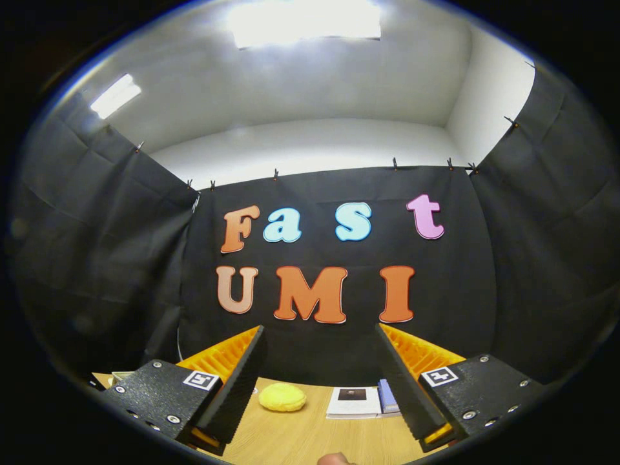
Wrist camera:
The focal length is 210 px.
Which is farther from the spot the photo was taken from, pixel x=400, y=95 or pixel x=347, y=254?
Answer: pixel x=400, y=95
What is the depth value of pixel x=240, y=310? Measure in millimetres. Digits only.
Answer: 1077
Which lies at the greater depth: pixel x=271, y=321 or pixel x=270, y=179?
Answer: pixel x=270, y=179
